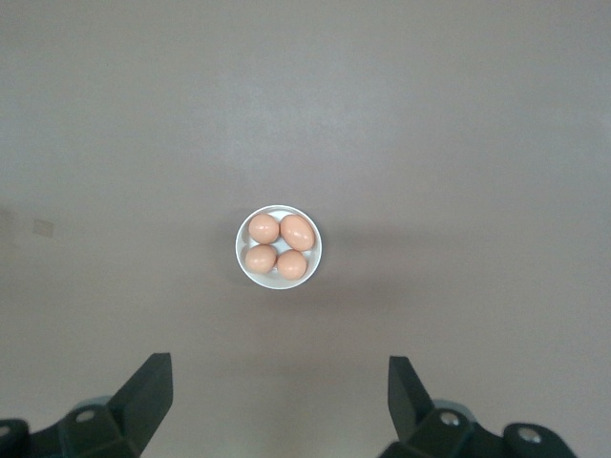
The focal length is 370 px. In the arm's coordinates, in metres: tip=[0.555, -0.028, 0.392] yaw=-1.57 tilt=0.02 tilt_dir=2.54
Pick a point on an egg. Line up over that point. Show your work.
Egg: at (296, 229)
Going straight down, the gripper lands at: (300, 239)
Error right in the picture ≈ -0.006 m
Error up in the picture ≈ 0.015 m
Picture right, in the arm's axes = (cos(yaw), sin(yaw)) = (cos(-1.57), sin(-1.57)) = (0.001, -1.000)
Picture up, in the arm's axes = (-sin(yaw), cos(yaw)) = (1.000, 0.001)
Move = error right · picture right + error up · picture up = -0.006 · (0.001, -1.000) + 0.015 · (1.000, 0.001) = (0.015, 0.006) m
Target = tip + move = (0.555, -0.028) + (0.015, 0.006) = (0.570, -0.022) m
Distance to move = √(0.015² + 0.006²) = 0.016 m
Lined up to begin with (within 0.02 m)? 0.016 < 0.02, so yes
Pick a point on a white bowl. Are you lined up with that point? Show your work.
White bowl: at (272, 281)
Going straight down, the gripper lands at: (300, 239)
Error right in the picture ≈ -0.041 m
Error up in the picture ≈ -0.060 m
Picture right, in the arm's axes = (cos(yaw), sin(yaw)) = (cos(-1.57), sin(-1.57)) = (0.001, -1.000)
Picture up, in the arm's axes = (-sin(yaw), cos(yaw)) = (1.000, 0.001)
Move = error right · picture right + error up · picture up = -0.041 · (0.001, -1.000) + (-0.060) · (1.000, 0.001) = (-0.060, 0.041) m
Target = tip + move = (0.555, -0.028) + (-0.060, 0.041) = (0.495, 0.013) m
Distance to move = √((-0.060)² + 0.041²) = 0.073 m
Lined up (within 0.02 m)? 0.073 ≥ 0.02, so no
